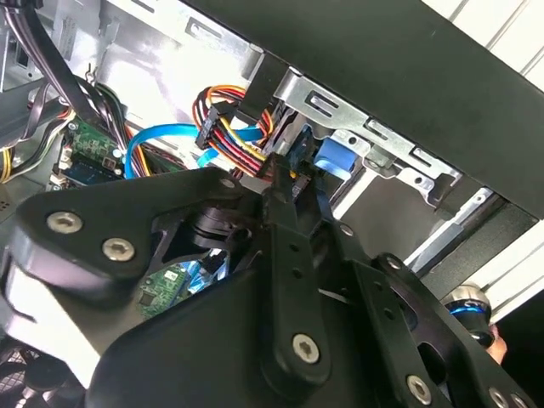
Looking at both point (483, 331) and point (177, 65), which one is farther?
point (483, 331)

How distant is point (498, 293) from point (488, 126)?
373 mm

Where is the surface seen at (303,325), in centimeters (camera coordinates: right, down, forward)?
(0.7, 2.4, 6.7)

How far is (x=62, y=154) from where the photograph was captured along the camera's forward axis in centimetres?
30.2

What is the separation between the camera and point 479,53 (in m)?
0.106

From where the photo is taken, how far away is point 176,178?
0.101 m

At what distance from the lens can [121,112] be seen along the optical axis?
233mm

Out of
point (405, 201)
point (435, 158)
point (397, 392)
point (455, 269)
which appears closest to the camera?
point (397, 392)

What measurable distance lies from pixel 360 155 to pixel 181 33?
8.4 centimetres

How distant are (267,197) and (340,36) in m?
0.056

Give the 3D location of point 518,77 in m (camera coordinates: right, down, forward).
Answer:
(0.082, -0.041, 0.110)

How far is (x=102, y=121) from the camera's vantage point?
0.225 meters

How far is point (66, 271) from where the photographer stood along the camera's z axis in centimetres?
6.2

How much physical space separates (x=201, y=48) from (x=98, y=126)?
0.145m

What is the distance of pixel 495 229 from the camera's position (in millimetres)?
141

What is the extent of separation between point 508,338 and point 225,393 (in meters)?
0.531

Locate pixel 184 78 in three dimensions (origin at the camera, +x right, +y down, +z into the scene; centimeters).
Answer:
(-7.3, -10.5, 28.4)

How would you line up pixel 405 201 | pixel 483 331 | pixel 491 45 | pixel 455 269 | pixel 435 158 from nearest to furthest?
pixel 435 158 → pixel 455 269 → pixel 405 201 → pixel 491 45 → pixel 483 331

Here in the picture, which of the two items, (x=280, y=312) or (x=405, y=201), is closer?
(x=280, y=312)

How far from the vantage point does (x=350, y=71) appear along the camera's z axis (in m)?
0.111

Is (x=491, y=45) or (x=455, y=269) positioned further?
(x=491, y=45)

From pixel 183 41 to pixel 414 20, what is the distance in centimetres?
7.4

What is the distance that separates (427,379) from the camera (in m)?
0.069
